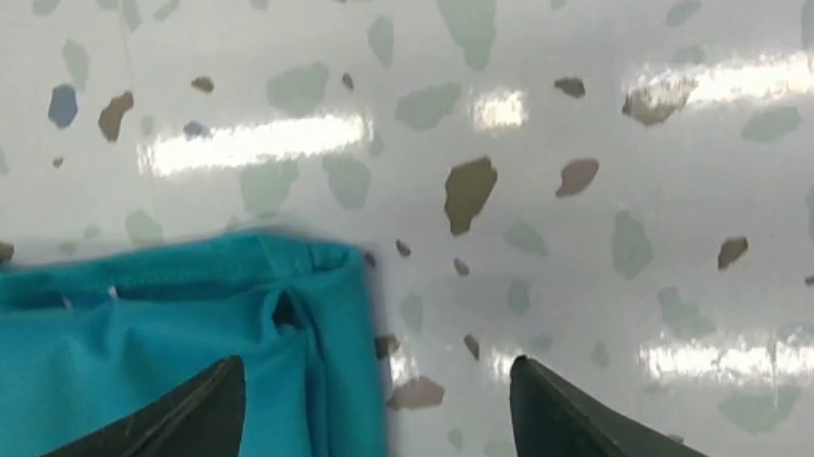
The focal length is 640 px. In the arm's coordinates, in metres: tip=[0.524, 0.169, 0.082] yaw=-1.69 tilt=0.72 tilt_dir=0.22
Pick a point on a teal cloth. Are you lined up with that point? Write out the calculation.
Teal cloth: at (5, 366)
Where the gripper would land, going straight down: (430, 313)
Offset right in the image ≈ -0.125 m
Offset up in the image ≈ -0.013 m
Image right, in the arm's axes = (cos(yaw), sin(yaw)) = (cos(-1.69), sin(-1.69)) = (-0.119, -0.993)
Image up, in the arm's axes = (-sin(yaw), cos(yaw)) = (0.993, -0.119)
Move = offset right × image right + offset up × image up = -0.125 × (-0.119, -0.993) + (-0.013) × (0.993, -0.119) = (0.002, 0.126) m
Goal = tip + move = (0.524, 0.169) + (0.002, 0.126) = (0.526, 0.295) m
Length of the move = √(0.002² + 0.126²) = 0.126 m
Lined up (within 0.02 m)? 0.126 ≥ 0.02, so no
